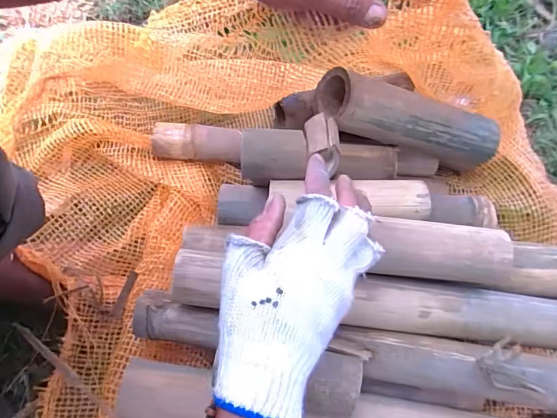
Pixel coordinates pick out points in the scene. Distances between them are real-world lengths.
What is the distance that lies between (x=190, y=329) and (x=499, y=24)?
0.798 m

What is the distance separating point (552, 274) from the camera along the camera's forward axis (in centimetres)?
44.1

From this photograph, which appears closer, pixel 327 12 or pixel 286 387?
pixel 286 387

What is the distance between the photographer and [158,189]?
0.545 m

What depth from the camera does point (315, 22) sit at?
319mm

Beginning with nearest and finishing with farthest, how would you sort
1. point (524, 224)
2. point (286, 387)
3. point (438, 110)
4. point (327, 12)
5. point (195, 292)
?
point (286, 387)
point (327, 12)
point (195, 292)
point (438, 110)
point (524, 224)

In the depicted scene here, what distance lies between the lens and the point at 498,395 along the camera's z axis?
389 millimetres

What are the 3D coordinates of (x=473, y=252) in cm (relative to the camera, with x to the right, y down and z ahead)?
(18.9, 4.2, 38.6)

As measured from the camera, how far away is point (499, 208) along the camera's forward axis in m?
0.551

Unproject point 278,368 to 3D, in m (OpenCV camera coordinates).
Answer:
(0.000, 0.102, 0.253)

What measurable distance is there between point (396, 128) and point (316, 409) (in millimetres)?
302

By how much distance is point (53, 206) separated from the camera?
510 mm

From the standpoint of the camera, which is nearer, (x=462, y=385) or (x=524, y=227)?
(x=462, y=385)

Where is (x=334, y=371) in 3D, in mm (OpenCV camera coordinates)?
(50, 145, 356)

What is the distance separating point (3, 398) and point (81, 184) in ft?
0.888

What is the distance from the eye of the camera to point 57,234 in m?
0.501

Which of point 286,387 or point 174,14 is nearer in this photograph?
point 286,387

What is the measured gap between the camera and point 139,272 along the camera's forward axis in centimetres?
47.5

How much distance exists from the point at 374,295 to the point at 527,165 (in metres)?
0.339

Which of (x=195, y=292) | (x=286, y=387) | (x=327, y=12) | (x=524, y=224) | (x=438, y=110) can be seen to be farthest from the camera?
(x=524, y=224)

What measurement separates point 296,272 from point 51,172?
17.27 inches

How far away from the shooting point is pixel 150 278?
0.472 metres

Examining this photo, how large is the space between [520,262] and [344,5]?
1.109ft
